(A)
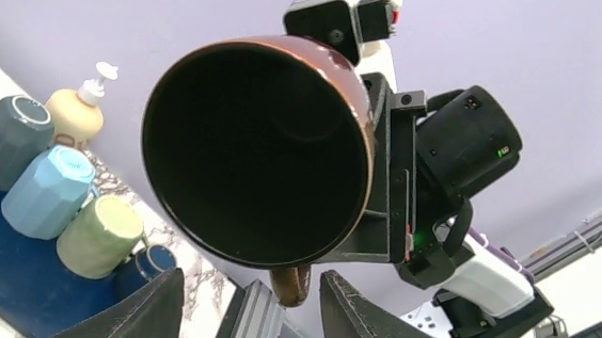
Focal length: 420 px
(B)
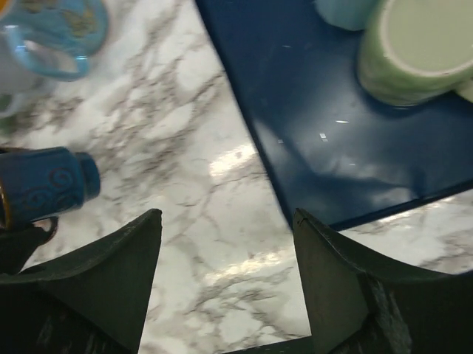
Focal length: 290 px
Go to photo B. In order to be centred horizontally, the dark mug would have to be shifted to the right.
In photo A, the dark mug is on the left.
